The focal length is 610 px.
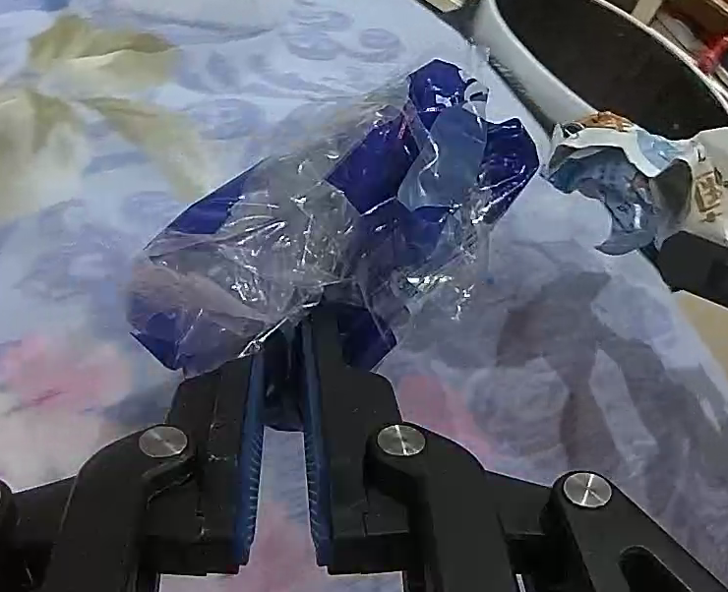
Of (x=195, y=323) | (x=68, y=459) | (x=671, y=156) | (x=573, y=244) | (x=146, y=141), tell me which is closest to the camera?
(x=195, y=323)

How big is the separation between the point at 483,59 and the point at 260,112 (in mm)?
139

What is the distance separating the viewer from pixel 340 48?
0.262 meters

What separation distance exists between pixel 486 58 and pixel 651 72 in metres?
0.198

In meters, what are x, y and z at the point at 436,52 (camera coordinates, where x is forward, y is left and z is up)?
(0.285, -0.039, 0.120)

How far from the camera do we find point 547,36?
411 millimetres

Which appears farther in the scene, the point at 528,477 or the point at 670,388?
the point at 670,388

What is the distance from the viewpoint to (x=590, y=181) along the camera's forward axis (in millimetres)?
180

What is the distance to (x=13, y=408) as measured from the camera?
134 millimetres

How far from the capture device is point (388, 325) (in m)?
0.121

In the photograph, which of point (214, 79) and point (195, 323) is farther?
point (214, 79)

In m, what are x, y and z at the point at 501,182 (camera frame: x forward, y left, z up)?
(0.134, -0.031, 0.025)

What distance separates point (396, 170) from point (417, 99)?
2.2 centimetres

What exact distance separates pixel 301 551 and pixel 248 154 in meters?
0.136

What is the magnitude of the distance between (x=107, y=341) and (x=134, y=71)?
0.376 ft

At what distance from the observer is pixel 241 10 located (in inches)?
9.35

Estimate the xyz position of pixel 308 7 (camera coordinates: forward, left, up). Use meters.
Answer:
(0.275, 0.025, 0.142)

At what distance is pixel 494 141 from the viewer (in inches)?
5.35

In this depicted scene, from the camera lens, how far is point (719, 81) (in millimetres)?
1045

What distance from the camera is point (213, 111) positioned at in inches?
8.42

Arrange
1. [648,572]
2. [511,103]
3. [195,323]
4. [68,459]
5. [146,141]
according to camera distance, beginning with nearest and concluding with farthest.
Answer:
[648,572] → [195,323] → [68,459] → [146,141] → [511,103]

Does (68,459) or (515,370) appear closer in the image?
(68,459)
